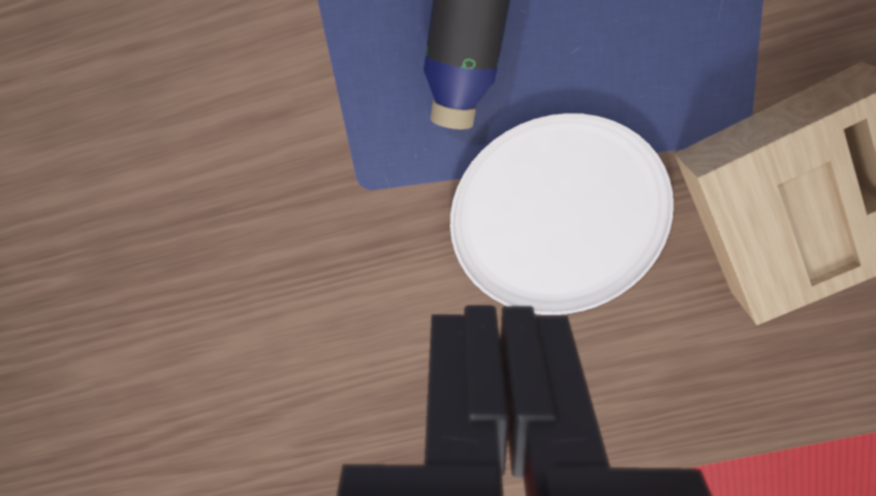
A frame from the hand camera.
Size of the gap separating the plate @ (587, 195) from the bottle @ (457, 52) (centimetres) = 2.4 centimetres
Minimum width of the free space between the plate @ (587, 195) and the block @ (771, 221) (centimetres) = 1.2 centimetres
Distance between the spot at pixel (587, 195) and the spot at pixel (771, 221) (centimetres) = 13.0 centimetres
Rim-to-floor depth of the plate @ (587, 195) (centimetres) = 1.0 centimetres
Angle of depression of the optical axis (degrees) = 62°
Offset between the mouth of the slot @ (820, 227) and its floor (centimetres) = 0.8 centimetres
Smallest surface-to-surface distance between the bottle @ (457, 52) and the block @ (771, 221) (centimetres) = 15.3 centimetres
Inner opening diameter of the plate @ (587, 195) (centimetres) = 16.8 centimetres
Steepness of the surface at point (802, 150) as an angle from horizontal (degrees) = 0°
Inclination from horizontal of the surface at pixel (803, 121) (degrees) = 89°
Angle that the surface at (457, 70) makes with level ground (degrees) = 8°
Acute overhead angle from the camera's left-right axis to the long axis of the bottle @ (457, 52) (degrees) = 82°
